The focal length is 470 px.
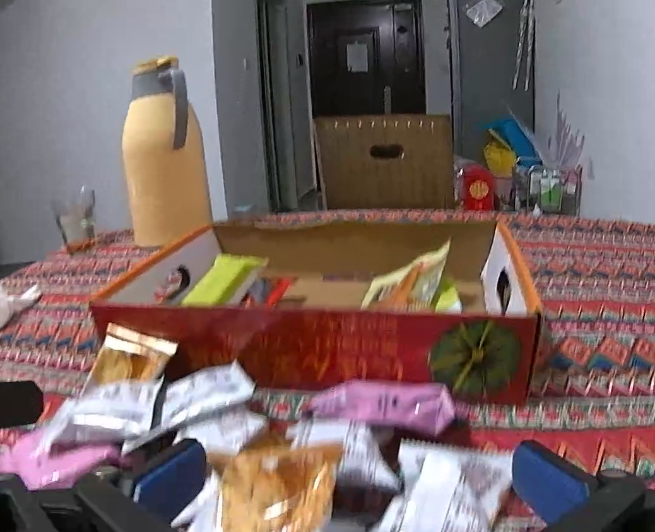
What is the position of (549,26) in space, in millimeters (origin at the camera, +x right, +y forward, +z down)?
(1243, 2273, -1458)

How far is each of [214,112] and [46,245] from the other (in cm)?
184.3

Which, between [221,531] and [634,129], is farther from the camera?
[634,129]

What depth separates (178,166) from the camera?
712 mm

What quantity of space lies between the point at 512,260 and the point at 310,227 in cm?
22.8

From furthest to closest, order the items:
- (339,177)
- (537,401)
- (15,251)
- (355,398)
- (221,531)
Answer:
(15,251), (339,177), (537,401), (355,398), (221,531)

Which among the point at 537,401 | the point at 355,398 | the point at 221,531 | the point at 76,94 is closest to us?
the point at 221,531

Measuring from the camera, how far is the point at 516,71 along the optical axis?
9.200ft

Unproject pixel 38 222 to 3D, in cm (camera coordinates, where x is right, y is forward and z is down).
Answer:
(-236.5, 332.6, -43.5)

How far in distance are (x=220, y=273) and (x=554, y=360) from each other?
0.962 feet

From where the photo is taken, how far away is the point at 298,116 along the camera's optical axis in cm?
458.6

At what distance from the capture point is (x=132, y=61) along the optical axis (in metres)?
2.788

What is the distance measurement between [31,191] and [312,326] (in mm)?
3861

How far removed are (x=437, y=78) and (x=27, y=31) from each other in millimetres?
3918

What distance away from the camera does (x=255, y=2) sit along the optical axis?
3297mm

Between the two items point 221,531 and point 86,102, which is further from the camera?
point 86,102

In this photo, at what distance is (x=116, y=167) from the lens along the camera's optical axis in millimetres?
3064

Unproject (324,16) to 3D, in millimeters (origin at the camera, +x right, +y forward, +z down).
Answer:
(-80, 4574, -2712)

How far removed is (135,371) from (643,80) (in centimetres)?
161.6

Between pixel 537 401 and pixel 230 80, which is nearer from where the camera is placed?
pixel 537 401

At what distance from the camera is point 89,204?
77.4 centimetres

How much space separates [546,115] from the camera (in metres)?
2.535

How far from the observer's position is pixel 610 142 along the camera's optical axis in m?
1.550
